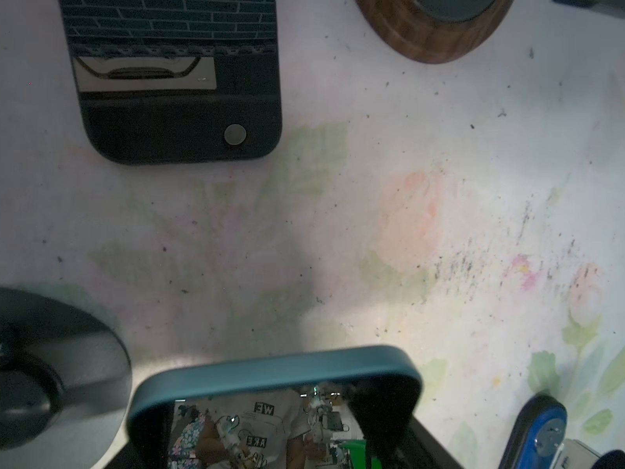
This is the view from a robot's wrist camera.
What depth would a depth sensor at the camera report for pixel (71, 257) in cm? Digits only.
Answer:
9.0
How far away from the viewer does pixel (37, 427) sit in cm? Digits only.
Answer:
8.9
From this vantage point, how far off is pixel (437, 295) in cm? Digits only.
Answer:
16.0
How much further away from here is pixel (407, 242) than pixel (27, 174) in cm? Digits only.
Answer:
6.5
